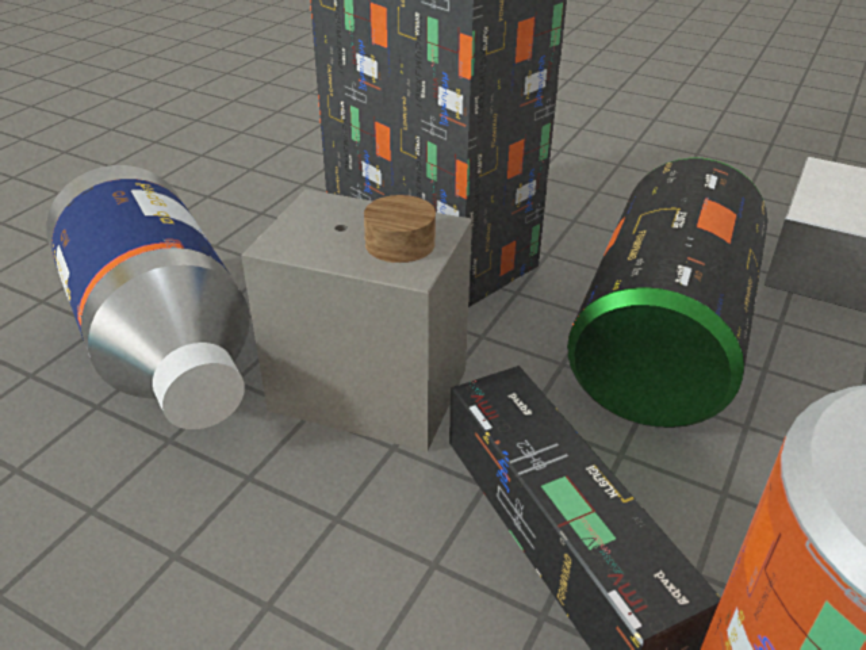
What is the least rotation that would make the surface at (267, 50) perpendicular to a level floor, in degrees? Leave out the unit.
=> 90
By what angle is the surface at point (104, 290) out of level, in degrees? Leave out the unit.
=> 38
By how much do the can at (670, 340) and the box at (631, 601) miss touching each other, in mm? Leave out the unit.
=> 23
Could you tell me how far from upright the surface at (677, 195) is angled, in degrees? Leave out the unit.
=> 75
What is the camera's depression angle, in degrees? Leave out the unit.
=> 38
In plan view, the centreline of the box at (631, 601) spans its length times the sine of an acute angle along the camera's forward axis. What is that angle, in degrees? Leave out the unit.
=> 64
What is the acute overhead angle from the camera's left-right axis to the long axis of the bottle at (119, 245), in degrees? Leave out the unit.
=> 60
